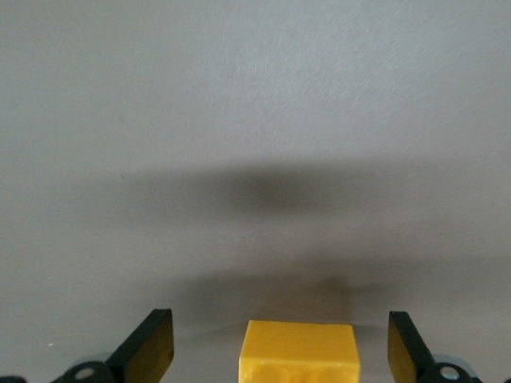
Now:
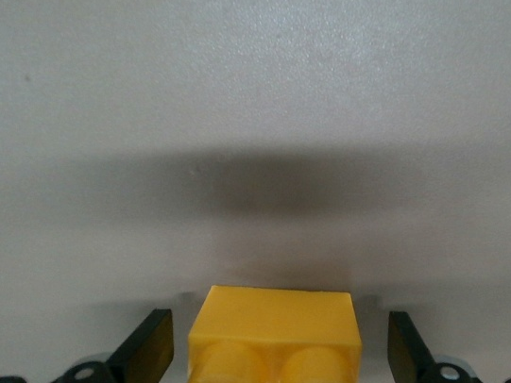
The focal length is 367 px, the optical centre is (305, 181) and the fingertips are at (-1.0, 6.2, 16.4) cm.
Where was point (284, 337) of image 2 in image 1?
[304, 359]
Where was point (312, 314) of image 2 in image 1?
[323, 342]
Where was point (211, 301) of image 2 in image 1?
[251, 331]
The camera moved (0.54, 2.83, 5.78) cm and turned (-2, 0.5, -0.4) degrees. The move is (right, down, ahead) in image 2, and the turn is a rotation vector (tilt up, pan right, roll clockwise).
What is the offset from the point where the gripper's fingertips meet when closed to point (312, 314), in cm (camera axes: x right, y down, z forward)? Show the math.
In image 1: (323, 342)
Lens distortion: small
Corrected for the turn = (323, 342) rotated by (2, -0.5, 0.4) degrees = (318, 327)
Parallax in y = 327 - 314 = 13 px
Pixels from centre = 327 - 181 = 146 px
Depth = (focal length × move down - pixels from centre × move ahead) / parallax = (367 × 2.83 - 146 × 5.78) / 13 = (1038.61 - 843.88) / 13 = 194.73 / 13 = 15.0 cm
Right of the camera = (x - centre x) × depth / focal length = (312 - 305) × 15.0 / 367 = 0.3 cm
Down from the camera = (y - centre y) × depth / focal length = (314 - 181) × 15.0 / 367 = 5.4 cm
Offset = (right, down, depth) - fingertips = (0.3, 5.4, 15.0) - (-1.0, 6.2, 16.4) = (1.3, -0.8, -1.4) cm
Between the fingers? yes
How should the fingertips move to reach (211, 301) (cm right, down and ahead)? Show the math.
In image 1: (251, 331)
Lens distortion: small
Corrected for the turn = (251, 331) rotated by (2, -0.5, 0.4) degrees = (247, 316)
Parallax in x = 247 - 211 = 36 px
Pixels from centre = 247 - 305 = -58 px
Depth = (focal length × move right - pixels from centre × move ahead) / parallax = (367 × 0.54 - (-58) × 5.78) / 36 = (198.18 - (-335.24)) / 36 = 533.42 / 36 = 14.8 cm
Right of the camera = (x - centre x) × depth / focal length = (211 - 305) × 14.8 / 367 = -3.8 cm
Down from the camera = (y - centre y) × depth / focal length = (301 - 181) × 14.8 / 367 = 4.8 cm
Offset = (right, down, depth) - fingertips = (-3.8, 4.8, 14.8) - (-1.0, 6.2, 16.4) = (-2.8, -1.4, -1.6) cm
Between the fingers? maybe
